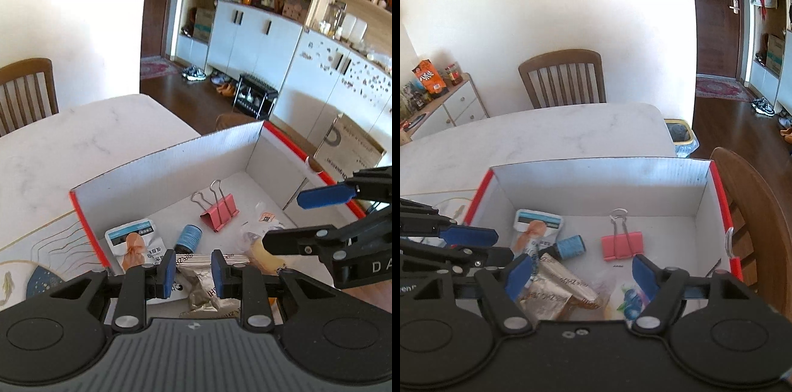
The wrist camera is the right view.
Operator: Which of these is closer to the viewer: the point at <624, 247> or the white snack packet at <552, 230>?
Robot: the point at <624, 247>
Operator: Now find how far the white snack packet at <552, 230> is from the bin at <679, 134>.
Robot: 110.9cm
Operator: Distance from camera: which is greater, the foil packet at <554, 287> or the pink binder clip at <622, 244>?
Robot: the pink binder clip
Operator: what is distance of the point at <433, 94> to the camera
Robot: 95.8cm
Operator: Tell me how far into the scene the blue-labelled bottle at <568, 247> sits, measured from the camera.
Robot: 28.0cm
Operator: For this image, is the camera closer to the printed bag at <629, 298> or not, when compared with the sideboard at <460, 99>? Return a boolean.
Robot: true
